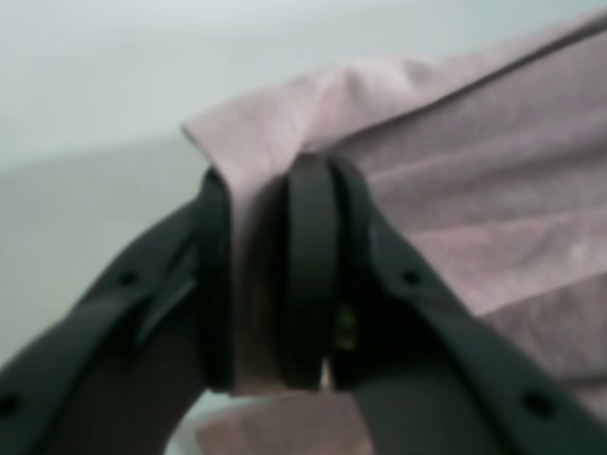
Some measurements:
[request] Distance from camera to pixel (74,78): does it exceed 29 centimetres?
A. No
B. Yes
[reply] A
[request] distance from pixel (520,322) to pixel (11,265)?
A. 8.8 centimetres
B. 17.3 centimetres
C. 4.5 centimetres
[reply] B
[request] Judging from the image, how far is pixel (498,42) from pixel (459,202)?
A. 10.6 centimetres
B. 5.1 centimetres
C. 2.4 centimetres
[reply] B
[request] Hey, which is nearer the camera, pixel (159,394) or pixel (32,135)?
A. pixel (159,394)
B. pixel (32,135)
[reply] A
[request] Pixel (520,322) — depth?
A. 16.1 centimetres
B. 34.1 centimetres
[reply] A
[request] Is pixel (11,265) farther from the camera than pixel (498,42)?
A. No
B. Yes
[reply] B
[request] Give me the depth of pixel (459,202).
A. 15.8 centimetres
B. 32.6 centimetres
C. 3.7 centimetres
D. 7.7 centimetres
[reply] A
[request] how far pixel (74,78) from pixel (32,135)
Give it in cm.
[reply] 2.6 centimetres
